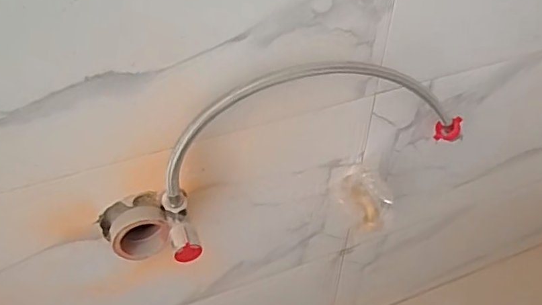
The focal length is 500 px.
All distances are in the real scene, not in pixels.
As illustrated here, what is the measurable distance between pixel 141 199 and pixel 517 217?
760 millimetres

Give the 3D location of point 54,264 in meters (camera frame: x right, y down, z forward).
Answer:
(-0.244, 0.126, 0.566)

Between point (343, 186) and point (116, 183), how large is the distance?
0.968ft

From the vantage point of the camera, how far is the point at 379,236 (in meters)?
0.798

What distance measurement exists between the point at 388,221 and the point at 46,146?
502 millimetres

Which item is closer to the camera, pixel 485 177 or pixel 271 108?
pixel 271 108

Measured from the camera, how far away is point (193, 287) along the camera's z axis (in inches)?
27.39

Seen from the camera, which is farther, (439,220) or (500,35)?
(439,220)

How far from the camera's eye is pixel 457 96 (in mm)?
631

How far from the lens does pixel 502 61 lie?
63.8 cm

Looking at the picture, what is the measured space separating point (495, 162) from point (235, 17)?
55.2cm

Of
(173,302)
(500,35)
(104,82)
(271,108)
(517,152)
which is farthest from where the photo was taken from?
(517,152)

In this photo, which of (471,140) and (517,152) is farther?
(517,152)

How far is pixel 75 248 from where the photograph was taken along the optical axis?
560 mm

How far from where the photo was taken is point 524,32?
2.052 ft

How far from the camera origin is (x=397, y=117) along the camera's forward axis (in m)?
0.614

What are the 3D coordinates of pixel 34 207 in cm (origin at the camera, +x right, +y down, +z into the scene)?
(-23.6, 5.5, 49.9)

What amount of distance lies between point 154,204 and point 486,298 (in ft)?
2.549

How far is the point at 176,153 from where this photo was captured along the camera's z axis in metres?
0.454

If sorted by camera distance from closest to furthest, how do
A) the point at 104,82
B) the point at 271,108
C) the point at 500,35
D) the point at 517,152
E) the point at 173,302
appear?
the point at 104,82, the point at 271,108, the point at 500,35, the point at 173,302, the point at 517,152

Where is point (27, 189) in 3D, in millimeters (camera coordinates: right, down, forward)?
(-234, 36, 481)

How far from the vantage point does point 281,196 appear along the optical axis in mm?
638
